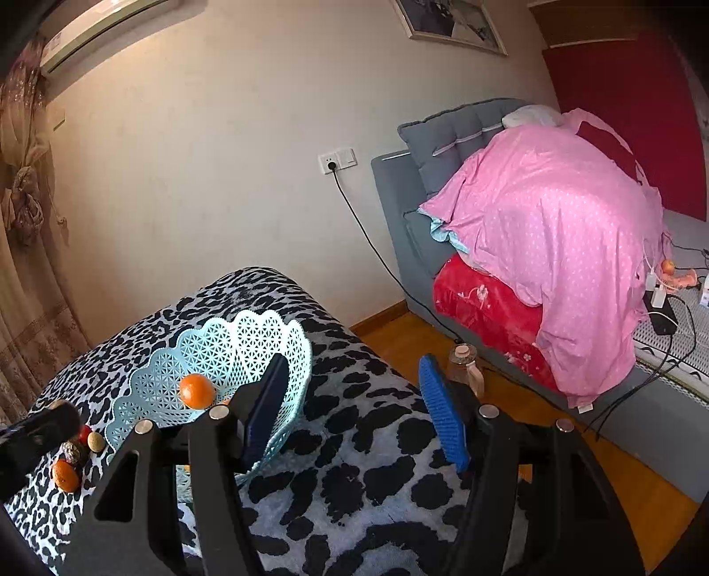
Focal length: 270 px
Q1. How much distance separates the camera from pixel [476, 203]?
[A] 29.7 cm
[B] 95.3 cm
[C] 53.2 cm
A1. [B]

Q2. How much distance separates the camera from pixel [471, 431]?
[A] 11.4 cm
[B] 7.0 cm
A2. [B]

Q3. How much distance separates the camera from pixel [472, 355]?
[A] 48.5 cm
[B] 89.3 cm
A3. [B]

